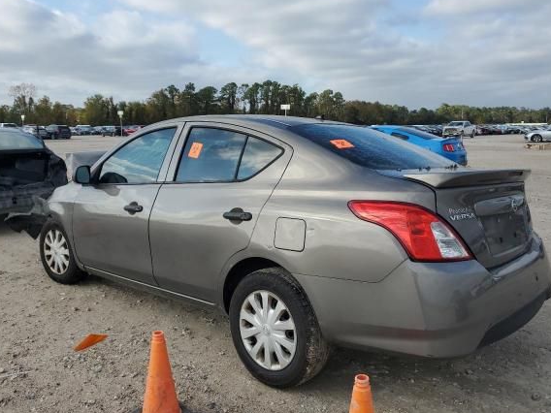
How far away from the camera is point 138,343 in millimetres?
3759

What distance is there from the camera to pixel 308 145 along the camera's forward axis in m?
3.14

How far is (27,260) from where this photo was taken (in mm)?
6059

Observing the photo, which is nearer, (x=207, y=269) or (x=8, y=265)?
(x=207, y=269)

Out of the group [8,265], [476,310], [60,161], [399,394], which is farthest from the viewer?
[60,161]

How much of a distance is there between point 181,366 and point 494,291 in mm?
1978

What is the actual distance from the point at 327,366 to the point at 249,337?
594mm

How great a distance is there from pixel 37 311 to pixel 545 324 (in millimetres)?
4113

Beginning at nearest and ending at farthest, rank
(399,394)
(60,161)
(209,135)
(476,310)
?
(476,310) → (399,394) → (209,135) → (60,161)

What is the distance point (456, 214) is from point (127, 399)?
6.88 feet

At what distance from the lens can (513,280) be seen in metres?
2.81

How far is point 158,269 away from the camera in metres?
3.77

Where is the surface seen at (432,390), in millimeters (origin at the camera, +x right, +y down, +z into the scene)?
(938, 1101, 3107)

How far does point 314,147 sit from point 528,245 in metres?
1.44

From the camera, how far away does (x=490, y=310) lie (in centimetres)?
265

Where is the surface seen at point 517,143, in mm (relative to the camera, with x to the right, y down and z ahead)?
(18506, -4783, 39571)

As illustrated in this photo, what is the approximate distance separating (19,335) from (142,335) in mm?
903

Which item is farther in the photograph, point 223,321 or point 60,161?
point 60,161

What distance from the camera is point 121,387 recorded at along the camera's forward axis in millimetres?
3135

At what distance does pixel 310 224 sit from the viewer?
2.84 m

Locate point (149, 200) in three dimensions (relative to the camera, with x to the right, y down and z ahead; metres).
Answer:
(-0.92, -0.05, 3.85)

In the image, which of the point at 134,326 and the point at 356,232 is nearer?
the point at 356,232

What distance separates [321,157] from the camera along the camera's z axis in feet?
10.0
